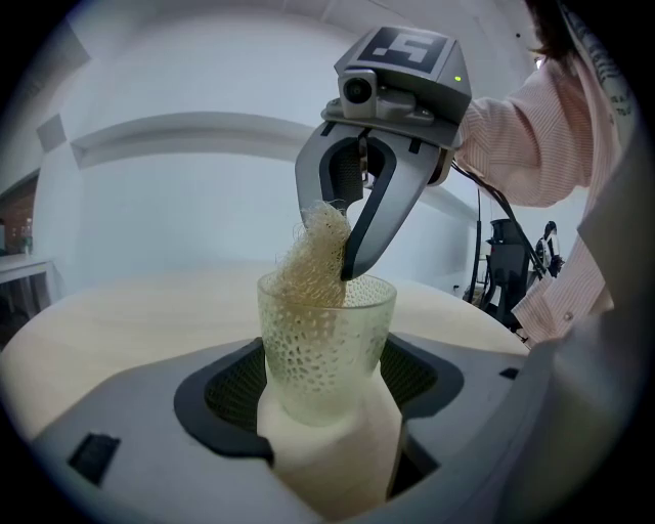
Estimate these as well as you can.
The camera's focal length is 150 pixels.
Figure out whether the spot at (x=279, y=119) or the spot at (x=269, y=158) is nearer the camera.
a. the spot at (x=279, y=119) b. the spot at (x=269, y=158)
a. the spot at (x=279, y=119)
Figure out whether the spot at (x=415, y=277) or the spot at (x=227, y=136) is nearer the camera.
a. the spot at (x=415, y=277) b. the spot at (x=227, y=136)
b. the spot at (x=227, y=136)
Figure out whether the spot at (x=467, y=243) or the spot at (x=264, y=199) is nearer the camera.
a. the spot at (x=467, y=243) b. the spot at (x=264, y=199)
b. the spot at (x=264, y=199)
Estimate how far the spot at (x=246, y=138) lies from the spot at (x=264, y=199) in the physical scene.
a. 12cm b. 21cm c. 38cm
c. 38cm
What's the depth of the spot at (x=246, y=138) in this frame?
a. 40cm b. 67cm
b. 67cm
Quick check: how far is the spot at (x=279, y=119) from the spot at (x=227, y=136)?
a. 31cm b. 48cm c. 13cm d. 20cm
a. 31cm
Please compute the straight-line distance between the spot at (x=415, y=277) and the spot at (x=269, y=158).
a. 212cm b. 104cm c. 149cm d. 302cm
c. 149cm
